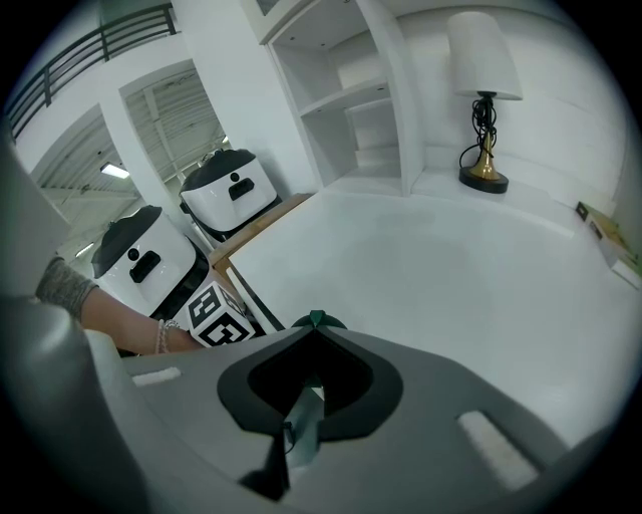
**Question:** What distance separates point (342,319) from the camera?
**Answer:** ~6.4 inches

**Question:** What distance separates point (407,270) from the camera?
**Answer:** ~7.2 inches

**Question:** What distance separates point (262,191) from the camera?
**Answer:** ~35.0 inches

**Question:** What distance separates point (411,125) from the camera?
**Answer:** ~9.5 inches

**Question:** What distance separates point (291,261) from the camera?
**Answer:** ~10.5 inches

